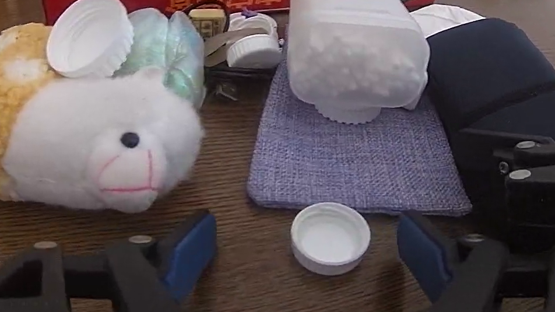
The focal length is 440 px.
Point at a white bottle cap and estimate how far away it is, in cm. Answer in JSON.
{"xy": [331, 236], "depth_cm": 16.1}
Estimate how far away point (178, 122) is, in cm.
16.2
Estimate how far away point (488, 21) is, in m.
0.239
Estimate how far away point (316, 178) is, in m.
0.189
